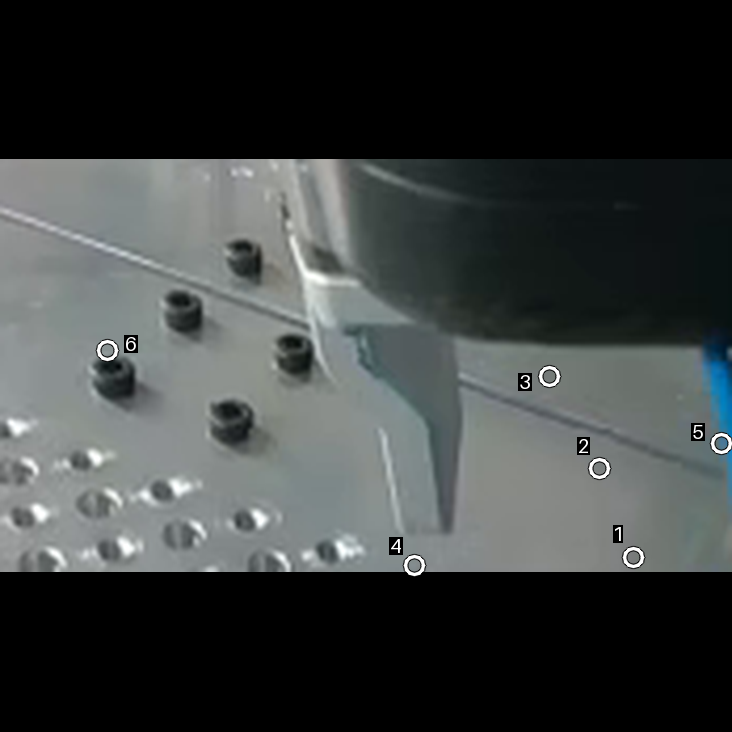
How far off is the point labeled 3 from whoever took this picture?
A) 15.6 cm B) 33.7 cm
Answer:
B
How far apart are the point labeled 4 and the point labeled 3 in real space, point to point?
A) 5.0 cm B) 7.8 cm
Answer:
B
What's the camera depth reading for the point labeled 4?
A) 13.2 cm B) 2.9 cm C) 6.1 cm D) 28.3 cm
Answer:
D
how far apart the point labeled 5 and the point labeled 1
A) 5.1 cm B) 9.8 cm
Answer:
A
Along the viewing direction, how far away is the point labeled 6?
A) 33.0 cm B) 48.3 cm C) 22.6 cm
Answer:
A
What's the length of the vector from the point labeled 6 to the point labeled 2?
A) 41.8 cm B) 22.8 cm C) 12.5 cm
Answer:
C
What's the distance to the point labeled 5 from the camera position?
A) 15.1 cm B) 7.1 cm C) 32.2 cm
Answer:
C
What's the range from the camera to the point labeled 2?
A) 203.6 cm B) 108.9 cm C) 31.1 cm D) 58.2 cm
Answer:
C
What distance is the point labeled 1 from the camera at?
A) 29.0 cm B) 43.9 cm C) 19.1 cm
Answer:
A
